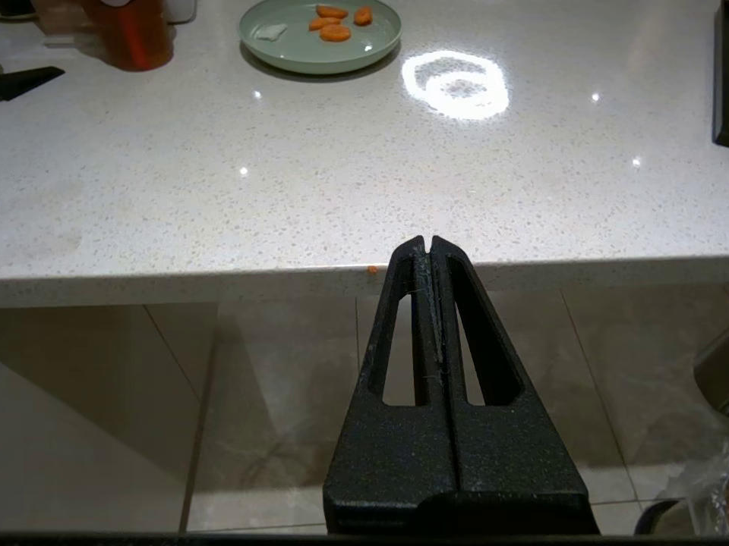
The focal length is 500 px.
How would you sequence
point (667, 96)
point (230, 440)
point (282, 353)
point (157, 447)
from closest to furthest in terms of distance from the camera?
point (667, 96) → point (157, 447) → point (230, 440) → point (282, 353)

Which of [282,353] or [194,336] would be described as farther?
[282,353]

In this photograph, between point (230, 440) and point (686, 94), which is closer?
point (686, 94)

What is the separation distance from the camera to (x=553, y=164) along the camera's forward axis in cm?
47.0

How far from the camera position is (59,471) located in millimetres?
579

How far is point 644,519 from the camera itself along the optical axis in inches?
40.33

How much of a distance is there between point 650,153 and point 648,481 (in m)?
0.924

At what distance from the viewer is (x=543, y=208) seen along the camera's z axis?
0.430 m

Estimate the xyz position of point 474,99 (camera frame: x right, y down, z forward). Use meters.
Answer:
(0.120, -0.190, 0.542)

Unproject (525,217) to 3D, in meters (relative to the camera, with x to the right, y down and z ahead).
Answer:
(0.138, -0.048, 0.422)

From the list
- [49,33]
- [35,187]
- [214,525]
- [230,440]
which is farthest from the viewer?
[230,440]

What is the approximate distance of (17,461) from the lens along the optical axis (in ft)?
1.677

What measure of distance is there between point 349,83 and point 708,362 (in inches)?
46.76

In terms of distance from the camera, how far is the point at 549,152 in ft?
1.583

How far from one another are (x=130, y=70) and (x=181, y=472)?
0.734 m

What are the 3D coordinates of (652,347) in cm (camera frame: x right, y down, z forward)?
(78.9, 20.5, 132.0)

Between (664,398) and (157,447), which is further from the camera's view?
(664,398)

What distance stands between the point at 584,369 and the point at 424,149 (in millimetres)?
1021

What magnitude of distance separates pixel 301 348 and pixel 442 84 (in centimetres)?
89.9

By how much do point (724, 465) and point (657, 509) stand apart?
0.985 ft

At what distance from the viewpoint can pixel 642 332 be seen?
135.0 cm

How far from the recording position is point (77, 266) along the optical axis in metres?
0.380

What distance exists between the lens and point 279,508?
41.80 inches
